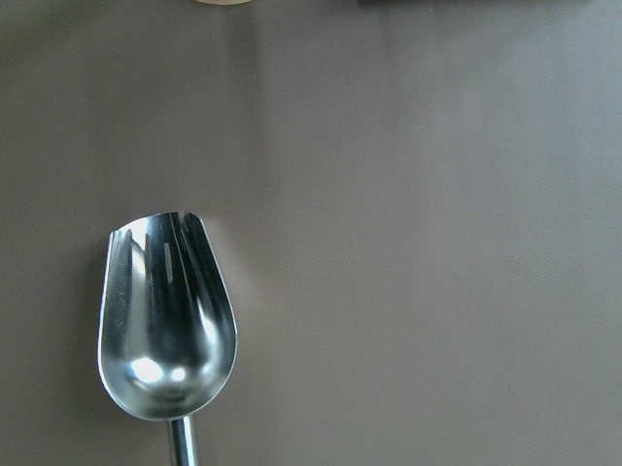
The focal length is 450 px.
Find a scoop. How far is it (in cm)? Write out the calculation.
Position in the image: (165, 329)
Edge pixels: (167, 213), (167, 420)
Size in the image = 420 - 213 = 207 px
Actual size ≈ 14.7 cm
Distance from the camera = focal length × actual size / size in the image = 450 × 14.7 / 207 = 32.0 cm
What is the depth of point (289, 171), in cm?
34.6
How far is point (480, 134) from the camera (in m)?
0.34
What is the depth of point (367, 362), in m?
0.34
